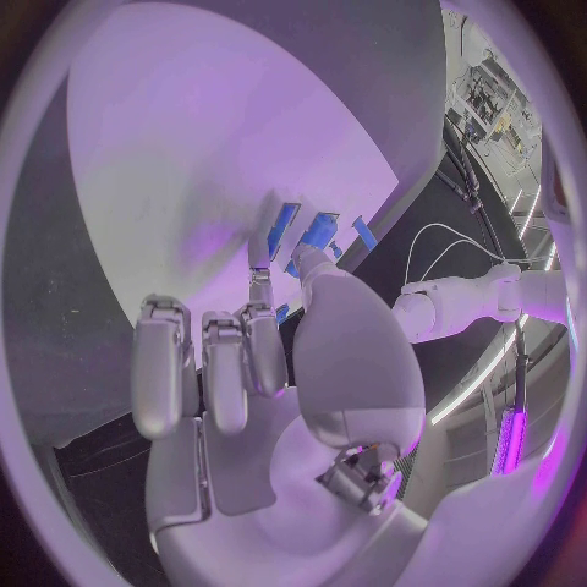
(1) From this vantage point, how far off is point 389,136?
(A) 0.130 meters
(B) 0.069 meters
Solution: A
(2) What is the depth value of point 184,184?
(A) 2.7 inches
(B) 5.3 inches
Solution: A
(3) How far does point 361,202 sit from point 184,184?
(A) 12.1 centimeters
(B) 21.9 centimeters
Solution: B
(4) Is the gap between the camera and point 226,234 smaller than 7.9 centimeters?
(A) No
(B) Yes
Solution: A
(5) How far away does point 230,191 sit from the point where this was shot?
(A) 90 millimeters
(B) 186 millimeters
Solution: A
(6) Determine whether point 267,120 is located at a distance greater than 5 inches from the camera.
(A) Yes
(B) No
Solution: B
